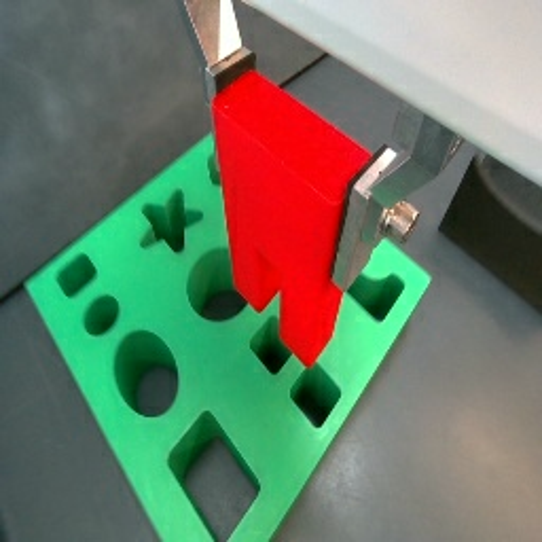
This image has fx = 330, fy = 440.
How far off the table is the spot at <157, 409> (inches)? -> 0.0
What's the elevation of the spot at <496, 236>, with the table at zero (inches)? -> 1.2
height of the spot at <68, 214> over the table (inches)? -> 0.7
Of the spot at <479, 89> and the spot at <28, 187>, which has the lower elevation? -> spot at <28, 187>
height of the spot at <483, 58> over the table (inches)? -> 9.1
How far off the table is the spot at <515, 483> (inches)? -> 0.0
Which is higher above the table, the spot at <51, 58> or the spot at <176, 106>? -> spot at <51, 58>
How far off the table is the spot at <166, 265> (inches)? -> 1.9
